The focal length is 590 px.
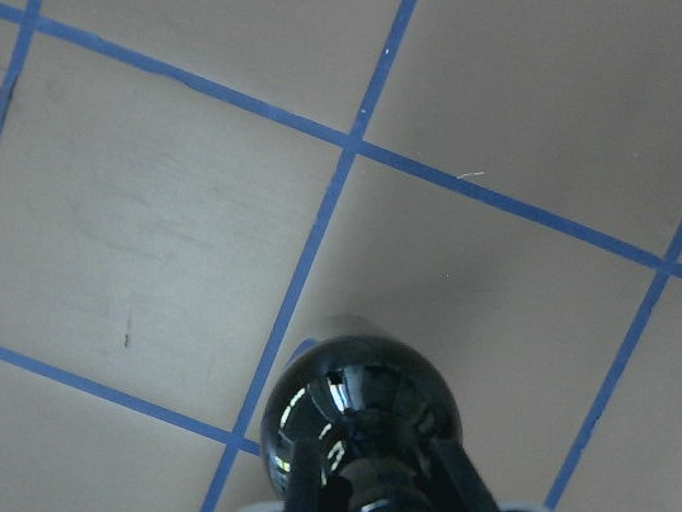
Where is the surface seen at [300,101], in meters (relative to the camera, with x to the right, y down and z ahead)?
(-0.028, -0.108, 0.412)

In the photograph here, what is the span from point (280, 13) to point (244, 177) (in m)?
0.115

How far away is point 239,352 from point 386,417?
25.1 centimetres

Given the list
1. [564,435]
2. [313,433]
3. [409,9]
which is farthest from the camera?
[564,435]

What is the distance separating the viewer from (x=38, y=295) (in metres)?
0.432

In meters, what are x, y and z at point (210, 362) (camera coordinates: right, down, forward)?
(-0.098, 0.080, 0.436)

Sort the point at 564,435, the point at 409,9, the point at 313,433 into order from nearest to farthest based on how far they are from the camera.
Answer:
1. the point at 313,433
2. the point at 409,9
3. the point at 564,435

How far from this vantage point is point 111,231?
0.425 metres

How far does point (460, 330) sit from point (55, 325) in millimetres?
300

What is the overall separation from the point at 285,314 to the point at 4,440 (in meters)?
0.240

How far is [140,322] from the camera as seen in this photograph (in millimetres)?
433

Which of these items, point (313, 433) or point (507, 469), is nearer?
point (313, 433)

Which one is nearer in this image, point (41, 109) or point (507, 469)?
point (41, 109)

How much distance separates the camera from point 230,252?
42.6cm

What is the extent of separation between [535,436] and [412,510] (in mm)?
345

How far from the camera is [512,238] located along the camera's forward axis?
1.382 feet

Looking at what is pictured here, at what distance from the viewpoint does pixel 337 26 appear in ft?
1.330

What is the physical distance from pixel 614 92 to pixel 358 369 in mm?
308

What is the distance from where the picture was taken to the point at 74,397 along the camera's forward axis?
44.1cm

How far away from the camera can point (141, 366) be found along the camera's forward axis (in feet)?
1.435

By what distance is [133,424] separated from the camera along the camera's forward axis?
0.443m

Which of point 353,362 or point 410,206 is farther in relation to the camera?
point 410,206

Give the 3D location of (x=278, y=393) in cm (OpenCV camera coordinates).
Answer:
(-2.3, 5.1, 21.6)
